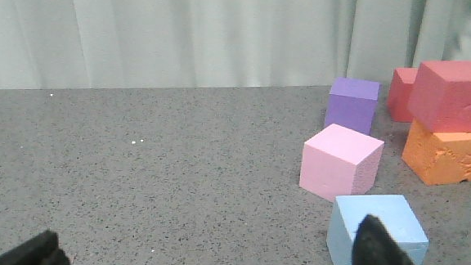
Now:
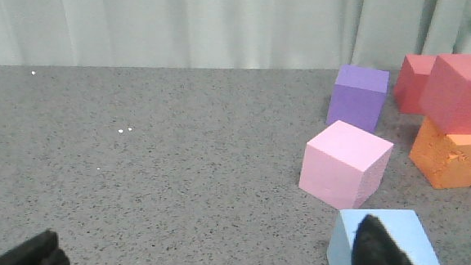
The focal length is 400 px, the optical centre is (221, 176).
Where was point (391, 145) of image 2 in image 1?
[382, 142]
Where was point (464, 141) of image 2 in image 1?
[449, 138]
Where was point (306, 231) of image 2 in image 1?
[307, 223]
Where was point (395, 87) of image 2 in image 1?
[387, 99]
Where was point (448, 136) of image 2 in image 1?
[434, 134]
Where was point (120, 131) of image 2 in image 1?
[133, 142]
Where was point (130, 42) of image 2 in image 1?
[141, 66]
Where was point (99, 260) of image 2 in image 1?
[117, 250]
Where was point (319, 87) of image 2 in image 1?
[316, 101]
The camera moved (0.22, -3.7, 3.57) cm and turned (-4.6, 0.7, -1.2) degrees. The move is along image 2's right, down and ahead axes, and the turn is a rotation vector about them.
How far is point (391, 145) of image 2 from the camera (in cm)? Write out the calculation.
Same point in image 1: (382, 142)
Lens distortion: small
Without the rotation = (382, 142) rotated by (4.6, -0.7, 1.2) degrees = (379, 113)
Shift in y = 113 − 145 = -32 px
Pixels from centre = 113 − 176 = -63 px
Depth = (focal length × move down − pixels from centre × move ahead) / shift = (400 × (-3.7) − (-63) × 3.57) / (-32) = (-1480 − (-224.91)) / (-32) = -1255.09 / (-32) = 39.2 cm
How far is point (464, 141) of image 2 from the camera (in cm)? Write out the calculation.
Same point in image 1: (449, 138)
Lens distortion: small
Without the rotation = (449, 138) rotated by (4.6, -0.7, 1.2) degrees = (446, 110)
Shift in y = 110 − 141 = -31 px
Pixels from centre = 110 − 176 = -66 px
Depth = (focal length × move down − pixels from centre × move ahead) / shift = (400 × (-3.7) − (-66) × 3.57) / (-31) = (-1480 − (-235.62)) / (-31) = -1244.38 / (-31) = 40.1 cm
